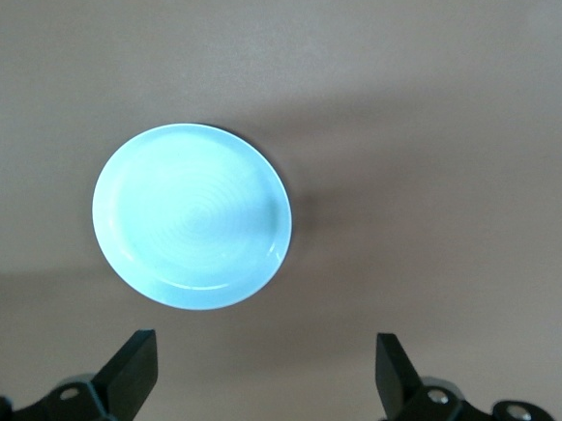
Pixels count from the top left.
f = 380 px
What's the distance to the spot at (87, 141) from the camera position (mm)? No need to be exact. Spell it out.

three hundred fifty millimetres

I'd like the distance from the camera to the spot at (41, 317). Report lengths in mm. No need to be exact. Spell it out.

four hundred eight millimetres

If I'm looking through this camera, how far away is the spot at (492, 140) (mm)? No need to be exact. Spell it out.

three hundred forty-five millimetres

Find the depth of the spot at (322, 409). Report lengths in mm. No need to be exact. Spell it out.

four hundred forty-three millimetres

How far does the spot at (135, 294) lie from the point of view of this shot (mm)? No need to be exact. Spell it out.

three hundred ninety-nine millimetres

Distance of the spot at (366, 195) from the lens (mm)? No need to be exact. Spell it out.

three hundred sixty-three millimetres

